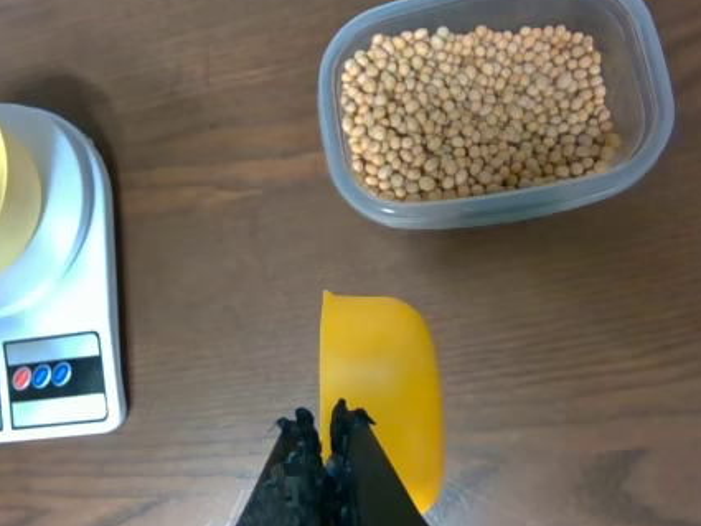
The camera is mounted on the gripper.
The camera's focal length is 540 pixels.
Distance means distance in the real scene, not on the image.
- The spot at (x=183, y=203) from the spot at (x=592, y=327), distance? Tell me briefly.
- About 25.9 centimetres.
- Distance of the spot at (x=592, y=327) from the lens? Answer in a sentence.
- The spot at (x=592, y=327) sits about 30.8 centimetres away.
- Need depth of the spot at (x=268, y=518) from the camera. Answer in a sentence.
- Its depth is about 6.1 centimetres.
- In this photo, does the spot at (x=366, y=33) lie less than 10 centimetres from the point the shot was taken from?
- No
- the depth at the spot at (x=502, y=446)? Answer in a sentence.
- The camera is 30.1 centimetres from the spot at (x=502, y=446).
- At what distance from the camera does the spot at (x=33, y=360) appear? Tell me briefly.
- Maybe 31.8 centimetres.
